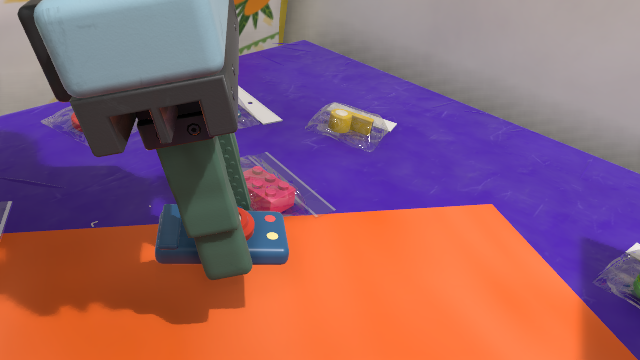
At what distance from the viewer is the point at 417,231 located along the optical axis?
0.379m

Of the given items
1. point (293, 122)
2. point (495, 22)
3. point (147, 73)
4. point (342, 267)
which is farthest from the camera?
point (495, 22)

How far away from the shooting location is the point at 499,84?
60.7 centimetres

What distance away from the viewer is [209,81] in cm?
15.5

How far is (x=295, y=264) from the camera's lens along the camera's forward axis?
329 millimetres

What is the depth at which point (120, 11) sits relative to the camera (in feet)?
0.460

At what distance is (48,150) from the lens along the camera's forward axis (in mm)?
393

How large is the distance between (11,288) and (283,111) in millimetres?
296

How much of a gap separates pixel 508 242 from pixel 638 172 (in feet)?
0.865

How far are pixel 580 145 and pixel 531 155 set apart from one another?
0.099 metres

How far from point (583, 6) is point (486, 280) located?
342 millimetres

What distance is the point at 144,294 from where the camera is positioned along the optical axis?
0.289 meters

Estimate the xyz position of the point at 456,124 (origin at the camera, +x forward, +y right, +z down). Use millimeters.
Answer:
(553, 145, -59)

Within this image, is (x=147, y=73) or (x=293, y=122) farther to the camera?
(x=293, y=122)

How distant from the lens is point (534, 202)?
441mm

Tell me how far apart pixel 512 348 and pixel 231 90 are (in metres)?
0.229

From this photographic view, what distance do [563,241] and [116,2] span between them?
36.6 cm

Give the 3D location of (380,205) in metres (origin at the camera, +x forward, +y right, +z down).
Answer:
(0.401, 0.047, 0.020)

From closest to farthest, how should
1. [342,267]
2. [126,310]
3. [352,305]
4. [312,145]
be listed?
[126,310] < [352,305] < [342,267] < [312,145]

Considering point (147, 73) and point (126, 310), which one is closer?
point (147, 73)

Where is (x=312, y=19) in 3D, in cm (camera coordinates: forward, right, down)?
(73.3, -1.1, -22.6)

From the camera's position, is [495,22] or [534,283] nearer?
[534,283]

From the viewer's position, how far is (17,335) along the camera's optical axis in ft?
0.835
